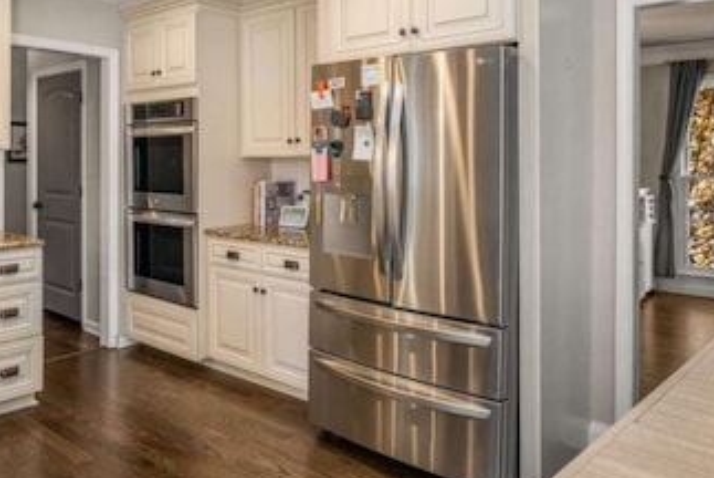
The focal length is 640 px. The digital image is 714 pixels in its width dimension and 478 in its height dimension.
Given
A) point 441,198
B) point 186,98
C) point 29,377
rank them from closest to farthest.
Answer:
point 441,198 < point 29,377 < point 186,98

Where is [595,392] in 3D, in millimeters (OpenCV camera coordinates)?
(1021, 656, 3291)

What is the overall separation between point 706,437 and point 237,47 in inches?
131

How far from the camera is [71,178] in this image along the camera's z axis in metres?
4.53

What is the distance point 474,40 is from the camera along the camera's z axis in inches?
104

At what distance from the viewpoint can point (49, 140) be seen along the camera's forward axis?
4.71 metres

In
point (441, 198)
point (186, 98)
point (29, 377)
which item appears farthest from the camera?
point (186, 98)

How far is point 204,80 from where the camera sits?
3.75 m

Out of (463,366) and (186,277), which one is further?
(186,277)

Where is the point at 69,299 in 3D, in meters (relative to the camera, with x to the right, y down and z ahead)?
(-2.25, 0.48, 4.80)

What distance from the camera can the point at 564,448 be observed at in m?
2.98

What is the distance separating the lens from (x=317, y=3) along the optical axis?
327 cm

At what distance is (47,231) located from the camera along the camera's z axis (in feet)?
15.9

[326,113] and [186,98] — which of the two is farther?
[186,98]

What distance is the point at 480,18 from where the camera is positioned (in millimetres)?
2593

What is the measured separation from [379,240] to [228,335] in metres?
1.41

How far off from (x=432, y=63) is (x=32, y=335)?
234cm

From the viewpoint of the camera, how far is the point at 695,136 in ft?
23.2

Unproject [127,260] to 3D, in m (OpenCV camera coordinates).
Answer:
(-1.56, 0.15, 4.21)

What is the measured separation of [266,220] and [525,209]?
179 centimetres

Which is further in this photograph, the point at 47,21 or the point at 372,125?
the point at 47,21

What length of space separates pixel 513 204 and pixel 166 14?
2.47 meters

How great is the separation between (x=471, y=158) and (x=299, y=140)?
1.45 m
